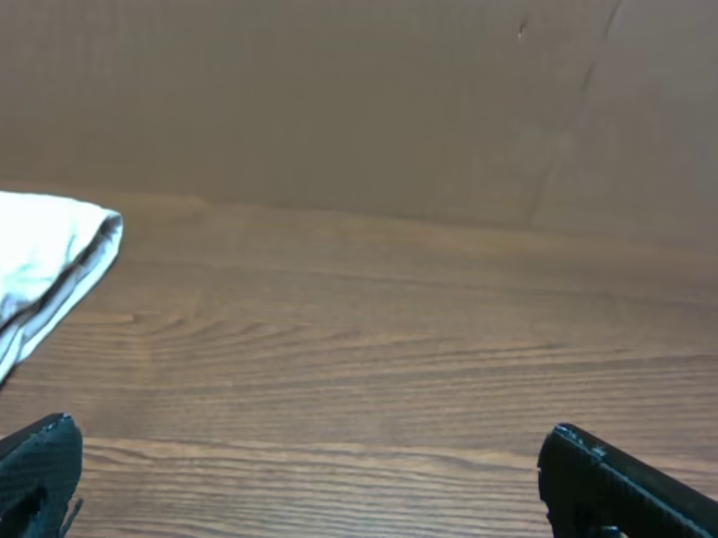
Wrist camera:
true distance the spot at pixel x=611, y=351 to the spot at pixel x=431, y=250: 0.208 metres.
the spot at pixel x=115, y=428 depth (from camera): 0.278 metres.
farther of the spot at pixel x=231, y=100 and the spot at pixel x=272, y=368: The spot at pixel x=231, y=100.
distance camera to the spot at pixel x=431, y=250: 0.572 metres.
